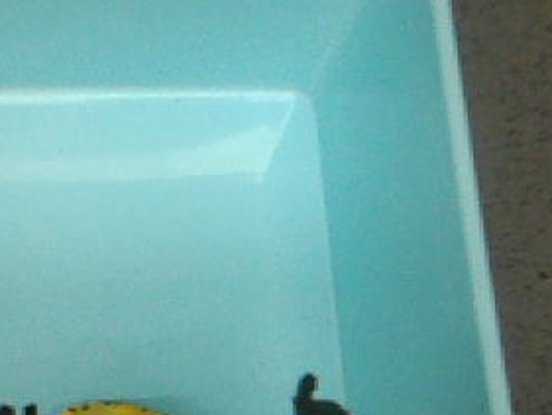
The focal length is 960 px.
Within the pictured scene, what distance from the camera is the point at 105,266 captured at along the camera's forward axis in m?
0.325

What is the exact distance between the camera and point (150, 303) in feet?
1.062

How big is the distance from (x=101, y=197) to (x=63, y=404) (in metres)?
0.074

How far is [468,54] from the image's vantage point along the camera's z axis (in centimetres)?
38.8

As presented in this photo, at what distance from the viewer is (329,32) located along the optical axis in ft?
1.079

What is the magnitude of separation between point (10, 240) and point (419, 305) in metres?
0.141

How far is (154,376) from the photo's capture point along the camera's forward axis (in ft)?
1.031

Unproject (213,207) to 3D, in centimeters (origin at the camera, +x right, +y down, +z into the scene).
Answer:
(-2.2, 0.0, 34.1)

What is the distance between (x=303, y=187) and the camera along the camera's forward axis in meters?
0.350

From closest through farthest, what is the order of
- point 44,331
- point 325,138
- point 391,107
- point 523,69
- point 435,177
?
1. point 435,177
2. point 391,107
3. point 44,331
4. point 325,138
5. point 523,69

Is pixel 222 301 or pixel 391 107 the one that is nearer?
pixel 391 107

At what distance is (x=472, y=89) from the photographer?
15.02 inches

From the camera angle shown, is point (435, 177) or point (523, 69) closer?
point (435, 177)

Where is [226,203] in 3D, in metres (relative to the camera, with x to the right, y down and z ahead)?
(-0.017, -0.001, 0.343)

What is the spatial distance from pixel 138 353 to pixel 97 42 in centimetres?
10.5

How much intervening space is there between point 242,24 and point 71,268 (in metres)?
0.100

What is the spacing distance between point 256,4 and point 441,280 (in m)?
0.112

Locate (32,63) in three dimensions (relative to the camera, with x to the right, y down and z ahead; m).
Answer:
(-0.085, -0.050, 0.330)

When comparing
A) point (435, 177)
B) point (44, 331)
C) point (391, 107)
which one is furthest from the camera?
point (44, 331)

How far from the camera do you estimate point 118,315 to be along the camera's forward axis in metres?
0.320

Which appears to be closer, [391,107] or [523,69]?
[391,107]

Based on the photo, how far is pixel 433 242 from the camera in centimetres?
26.2
